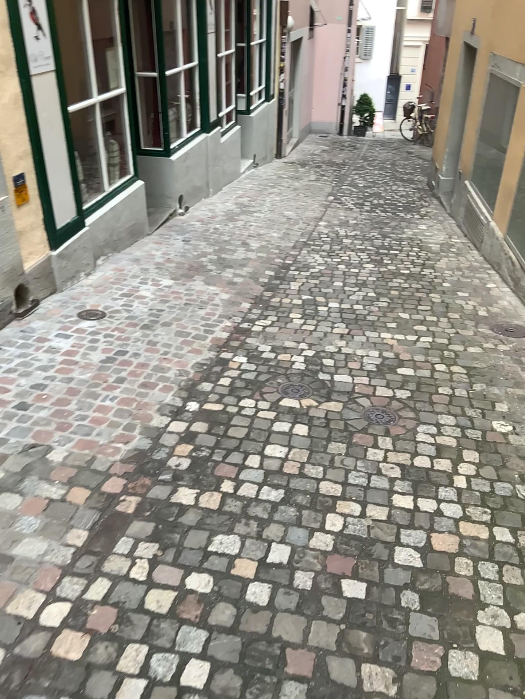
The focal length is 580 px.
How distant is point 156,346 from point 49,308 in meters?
0.91

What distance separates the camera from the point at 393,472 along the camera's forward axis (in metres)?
2.55

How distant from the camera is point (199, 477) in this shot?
8.15 ft

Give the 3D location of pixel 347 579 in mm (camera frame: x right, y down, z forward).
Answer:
(295, 816, 2000)

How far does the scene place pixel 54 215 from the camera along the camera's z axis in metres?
3.94

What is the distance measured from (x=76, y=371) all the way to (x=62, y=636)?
66.4 inches

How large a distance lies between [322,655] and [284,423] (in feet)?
4.18

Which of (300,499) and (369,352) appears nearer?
(300,499)

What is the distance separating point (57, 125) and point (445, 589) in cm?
357

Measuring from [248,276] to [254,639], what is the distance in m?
3.46

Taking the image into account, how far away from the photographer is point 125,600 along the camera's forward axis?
6.18 feet

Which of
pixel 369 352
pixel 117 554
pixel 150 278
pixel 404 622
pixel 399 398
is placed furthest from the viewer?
pixel 150 278

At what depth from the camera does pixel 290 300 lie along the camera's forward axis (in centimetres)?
446

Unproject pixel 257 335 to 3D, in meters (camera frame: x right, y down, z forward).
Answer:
(-0.03, -0.04, 3.84)

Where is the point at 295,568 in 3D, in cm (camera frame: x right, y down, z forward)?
(12, 79, 204)

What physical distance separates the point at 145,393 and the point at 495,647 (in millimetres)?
1974

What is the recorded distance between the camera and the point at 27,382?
306cm

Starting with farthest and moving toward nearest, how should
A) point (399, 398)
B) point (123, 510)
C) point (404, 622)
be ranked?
point (399, 398) → point (123, 510) → point (404, 622)

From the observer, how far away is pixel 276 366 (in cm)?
345

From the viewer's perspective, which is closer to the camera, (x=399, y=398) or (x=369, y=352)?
(x=399, y=398)

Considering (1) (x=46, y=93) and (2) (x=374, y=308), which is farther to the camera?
(2) (x=374, y=308)

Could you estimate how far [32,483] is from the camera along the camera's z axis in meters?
2.37

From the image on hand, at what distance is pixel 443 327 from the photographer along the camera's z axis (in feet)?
13.3
